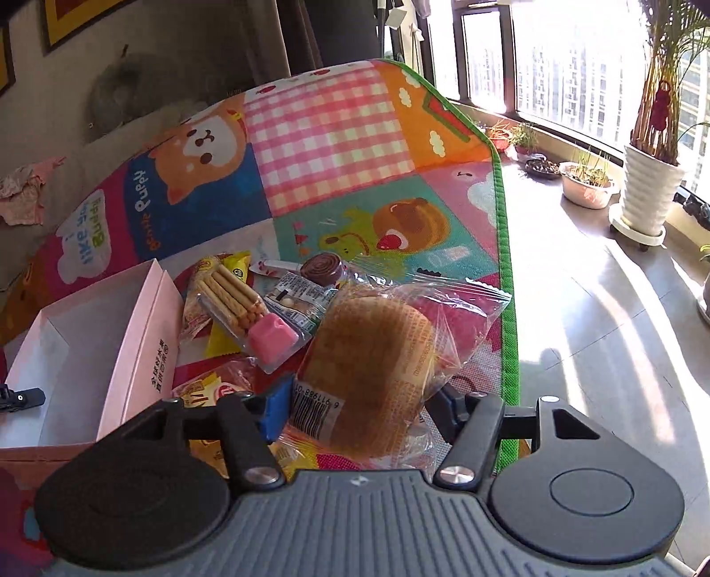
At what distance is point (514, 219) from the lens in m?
1.366

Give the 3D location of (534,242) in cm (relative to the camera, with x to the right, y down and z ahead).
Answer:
(72.6, -23.8, 121.9)

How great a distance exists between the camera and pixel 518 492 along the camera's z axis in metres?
0.048

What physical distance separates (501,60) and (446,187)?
2.535 meters

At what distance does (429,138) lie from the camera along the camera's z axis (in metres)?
0.413

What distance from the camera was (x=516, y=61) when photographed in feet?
5.913

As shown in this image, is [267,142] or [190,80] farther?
[190,80]

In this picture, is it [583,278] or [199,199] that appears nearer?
[199,199]

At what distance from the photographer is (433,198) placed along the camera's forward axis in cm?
37.4

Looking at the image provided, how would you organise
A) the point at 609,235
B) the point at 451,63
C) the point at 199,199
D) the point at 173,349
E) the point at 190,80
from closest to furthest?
the point at 173,349
the point at 199,199
the point at 190,80
the point at 609,235
the point at 451,63

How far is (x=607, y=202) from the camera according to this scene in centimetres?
127.7

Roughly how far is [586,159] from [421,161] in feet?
5.505

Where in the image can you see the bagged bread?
(373, 360)

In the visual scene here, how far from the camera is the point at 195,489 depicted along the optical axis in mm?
48

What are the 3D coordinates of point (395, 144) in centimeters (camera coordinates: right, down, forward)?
(4.8, -20.8, 40.7)

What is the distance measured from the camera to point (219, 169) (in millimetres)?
377

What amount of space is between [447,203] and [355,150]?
140 mm

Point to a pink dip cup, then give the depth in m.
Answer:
(273, 339), 0.232 m

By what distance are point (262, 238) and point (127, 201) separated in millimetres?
218
